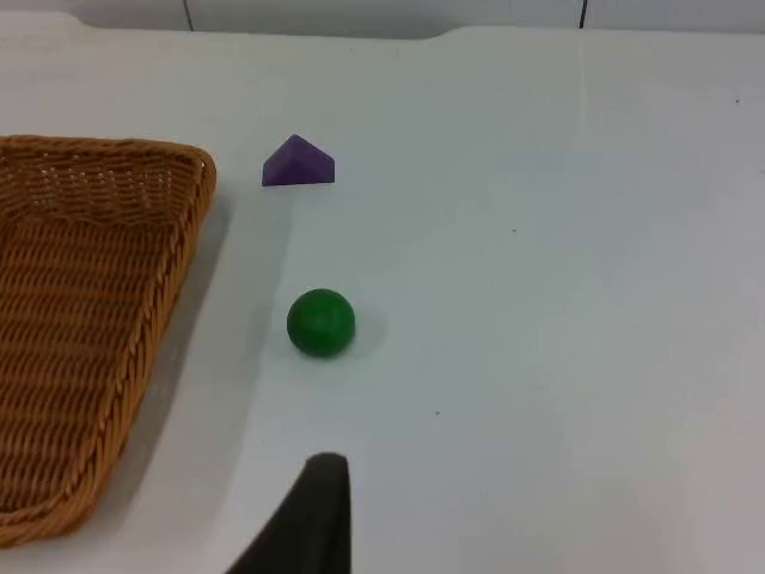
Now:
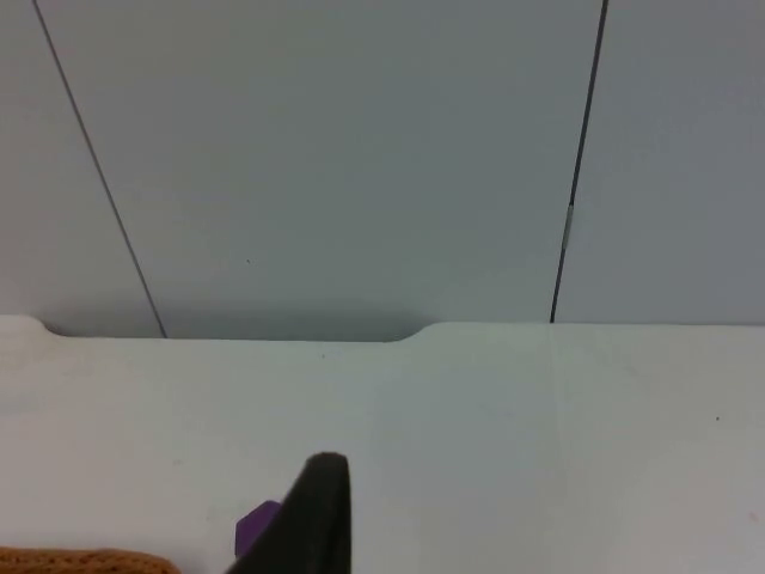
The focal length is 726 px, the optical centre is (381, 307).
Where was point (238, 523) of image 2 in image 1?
[265, 163]
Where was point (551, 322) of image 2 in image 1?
[581, 27]
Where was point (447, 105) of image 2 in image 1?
out of view
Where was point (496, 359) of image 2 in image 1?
[523, 55]
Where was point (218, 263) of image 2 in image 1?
out of view
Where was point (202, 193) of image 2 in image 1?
out of view
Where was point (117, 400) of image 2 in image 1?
[150, 75]
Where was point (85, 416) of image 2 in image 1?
[119, 85]
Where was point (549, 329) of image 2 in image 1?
[578, 34]
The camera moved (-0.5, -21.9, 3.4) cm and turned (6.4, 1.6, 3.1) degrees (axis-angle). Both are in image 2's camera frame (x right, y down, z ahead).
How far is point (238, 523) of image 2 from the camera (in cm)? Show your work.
In image 1: (265, 163)
Lens distortion: small
Corrected for the turn = (265, 163) rotated by (-6.4, -1.6, -3.1) degrees = (241, 252)
Parallax in y = 252 − 523 = -271 px
Pixels from centre = 252 − 307 = -55 px
Depth = (focal length × move down − pixels from centre × move ahead) ÷ parallax = (726 × (-21.9) − (-55) × 3.4) ÷ (-271) = (-15899.4 − (-187)) ÷ (-271) = -15712.4 ÷ (-271) = 58.0 cm
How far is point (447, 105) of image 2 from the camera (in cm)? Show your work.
In image 1: out of view, so can't triangulate
Depth by eye ≈ 56.8 cm
